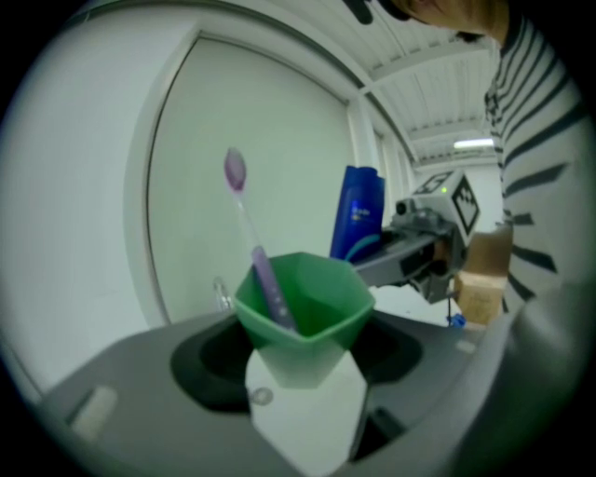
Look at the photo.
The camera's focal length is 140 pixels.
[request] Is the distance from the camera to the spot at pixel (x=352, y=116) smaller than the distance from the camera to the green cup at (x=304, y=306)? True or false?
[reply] false
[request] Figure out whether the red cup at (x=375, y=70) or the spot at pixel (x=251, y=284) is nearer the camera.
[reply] I don't see any red cup in this image.
